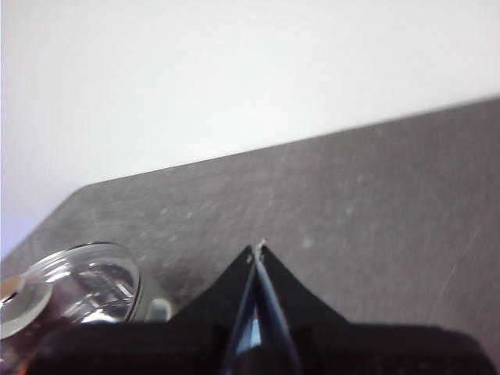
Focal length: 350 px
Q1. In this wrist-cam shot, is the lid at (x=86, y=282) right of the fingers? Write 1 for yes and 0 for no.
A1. 0

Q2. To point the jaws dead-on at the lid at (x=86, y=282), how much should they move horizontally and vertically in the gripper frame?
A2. 22.5 cm to the left; 21.7 cm down

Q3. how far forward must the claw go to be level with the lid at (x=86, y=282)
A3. 27.8 cm

